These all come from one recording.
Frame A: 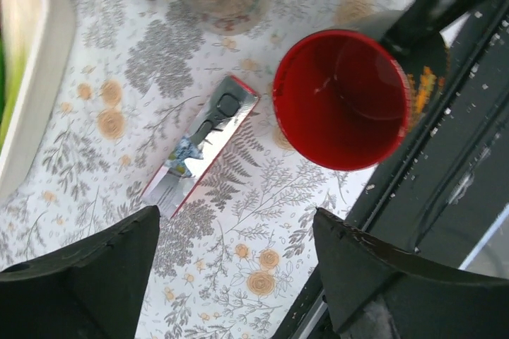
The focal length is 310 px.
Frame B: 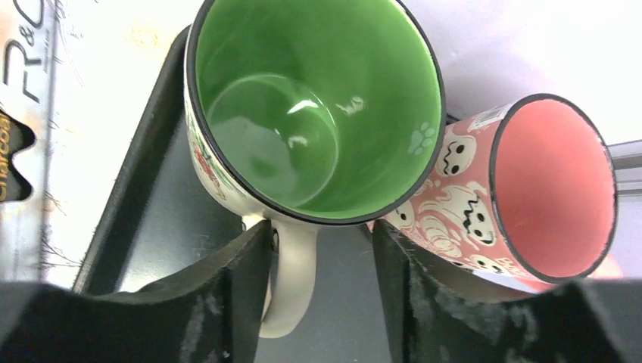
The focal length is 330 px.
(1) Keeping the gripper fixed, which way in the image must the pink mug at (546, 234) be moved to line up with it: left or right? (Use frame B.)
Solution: Left
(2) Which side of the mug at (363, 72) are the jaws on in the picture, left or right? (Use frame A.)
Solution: Left
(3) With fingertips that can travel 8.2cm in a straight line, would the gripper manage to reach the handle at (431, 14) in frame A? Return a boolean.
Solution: False
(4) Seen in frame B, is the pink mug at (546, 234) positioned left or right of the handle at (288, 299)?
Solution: Right
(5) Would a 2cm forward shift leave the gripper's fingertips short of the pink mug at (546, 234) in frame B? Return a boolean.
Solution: False
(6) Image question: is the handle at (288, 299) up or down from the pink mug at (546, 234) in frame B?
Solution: Down
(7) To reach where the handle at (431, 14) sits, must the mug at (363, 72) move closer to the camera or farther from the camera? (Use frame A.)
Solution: Closer
